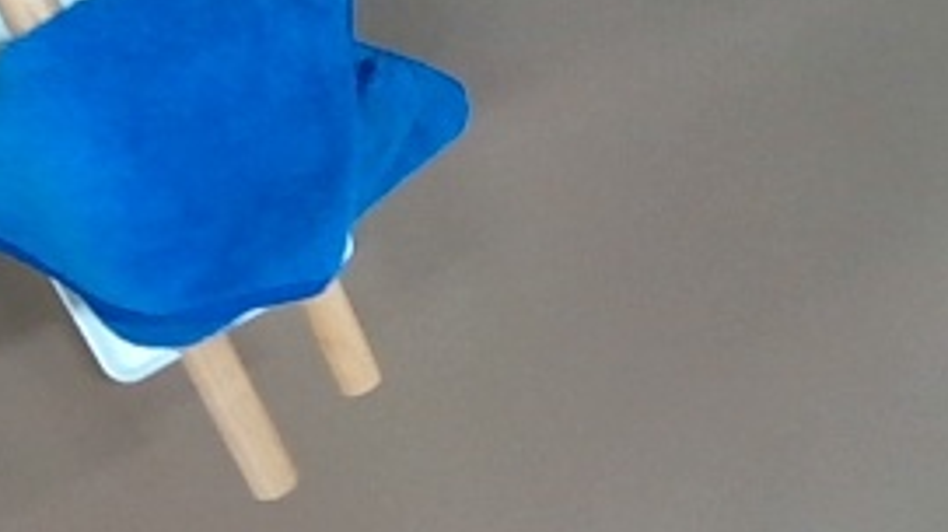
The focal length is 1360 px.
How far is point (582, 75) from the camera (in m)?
0.54
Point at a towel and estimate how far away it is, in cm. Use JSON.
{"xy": [180, 148], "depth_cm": 35.4}
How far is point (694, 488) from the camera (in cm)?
62.5
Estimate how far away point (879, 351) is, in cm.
63.6
